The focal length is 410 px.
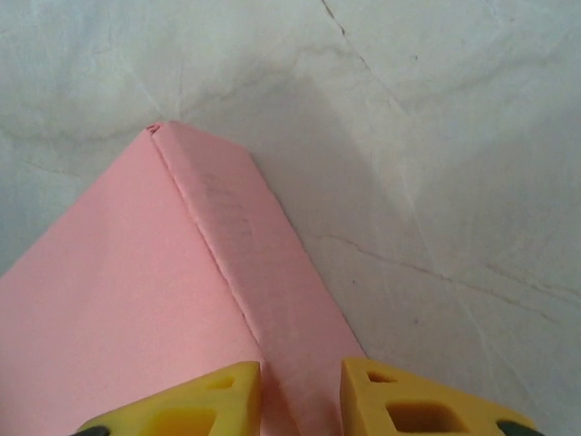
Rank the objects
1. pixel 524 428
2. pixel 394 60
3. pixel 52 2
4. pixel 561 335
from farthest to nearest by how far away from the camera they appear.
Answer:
pixel 52 2 > pixel 394 60 > pixel 561 335 > pixel 524 428

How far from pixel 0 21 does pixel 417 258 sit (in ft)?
0.785

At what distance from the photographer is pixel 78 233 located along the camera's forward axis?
0.391 ft

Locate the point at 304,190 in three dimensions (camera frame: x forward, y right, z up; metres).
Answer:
(0.134, 0.005, 0.009)

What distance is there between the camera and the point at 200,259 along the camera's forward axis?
9.9cm

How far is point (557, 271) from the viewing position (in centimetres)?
10.2

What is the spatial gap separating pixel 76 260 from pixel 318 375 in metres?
0.077

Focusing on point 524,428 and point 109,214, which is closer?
point 524,428

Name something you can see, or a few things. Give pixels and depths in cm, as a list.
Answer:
- box [99,321]: 11.5 cm

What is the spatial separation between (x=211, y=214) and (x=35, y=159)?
145mm

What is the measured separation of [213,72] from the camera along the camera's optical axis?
0.152m

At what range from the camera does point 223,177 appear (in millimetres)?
117

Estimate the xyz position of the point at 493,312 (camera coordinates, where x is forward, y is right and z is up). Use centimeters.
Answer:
(10.8, 5.4, -2.5)

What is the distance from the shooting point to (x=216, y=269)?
0.097 metres

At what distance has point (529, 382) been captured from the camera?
10.4cm

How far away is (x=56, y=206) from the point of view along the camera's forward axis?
19.1 centimetres

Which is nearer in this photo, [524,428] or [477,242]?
[524,428]

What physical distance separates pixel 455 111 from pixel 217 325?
0.086m
